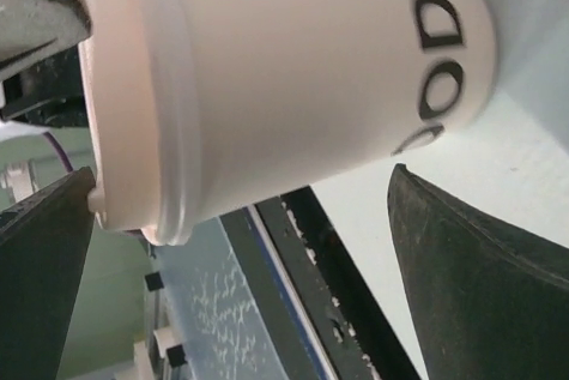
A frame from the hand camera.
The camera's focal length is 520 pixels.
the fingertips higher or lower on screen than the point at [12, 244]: higher
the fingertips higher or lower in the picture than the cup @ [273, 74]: lower
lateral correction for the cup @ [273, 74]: right 0.3 in
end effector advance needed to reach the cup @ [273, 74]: 0.2 in
